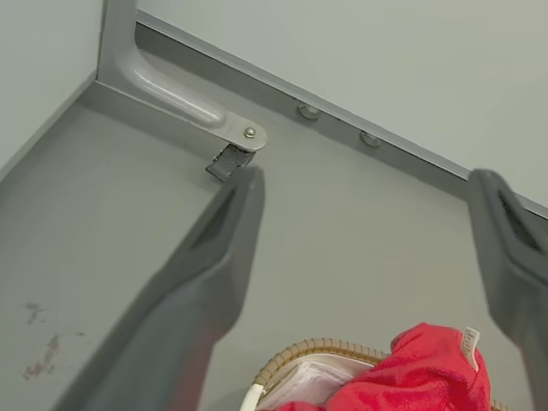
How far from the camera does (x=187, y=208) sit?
643 millimetres

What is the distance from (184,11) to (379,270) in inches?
16.94

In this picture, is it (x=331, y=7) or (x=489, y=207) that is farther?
(x=331, y=7)

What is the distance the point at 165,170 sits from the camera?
26.12 inches

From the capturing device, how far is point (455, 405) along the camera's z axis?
418 mm

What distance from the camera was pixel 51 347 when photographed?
519mm

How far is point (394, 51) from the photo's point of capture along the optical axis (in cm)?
62.2

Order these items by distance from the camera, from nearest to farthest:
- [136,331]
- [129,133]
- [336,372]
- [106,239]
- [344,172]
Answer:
[136,331] → [336,372] → [106,239] → [129,133] → [344,172]

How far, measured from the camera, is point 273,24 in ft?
2.109

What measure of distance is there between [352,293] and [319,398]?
0.228 metres

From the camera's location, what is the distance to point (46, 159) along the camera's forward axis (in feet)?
2.035

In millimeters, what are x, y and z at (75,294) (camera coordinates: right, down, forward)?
(-196, 87, 552)

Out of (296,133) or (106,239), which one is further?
(296,133)

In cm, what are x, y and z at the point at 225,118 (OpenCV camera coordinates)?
(-5.7, -10.8, 63.4)

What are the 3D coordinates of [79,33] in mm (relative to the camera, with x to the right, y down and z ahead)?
(-186, -167, 506)

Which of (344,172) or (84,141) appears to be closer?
(84,141)

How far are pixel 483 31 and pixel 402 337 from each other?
0.376 m

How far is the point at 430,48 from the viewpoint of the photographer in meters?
0.605

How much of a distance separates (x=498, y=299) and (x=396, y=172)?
0.738 m

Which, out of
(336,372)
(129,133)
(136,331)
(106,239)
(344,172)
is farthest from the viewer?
(344,172)

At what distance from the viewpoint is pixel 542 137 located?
65.9cm

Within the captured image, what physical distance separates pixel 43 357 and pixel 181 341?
1.619 ft
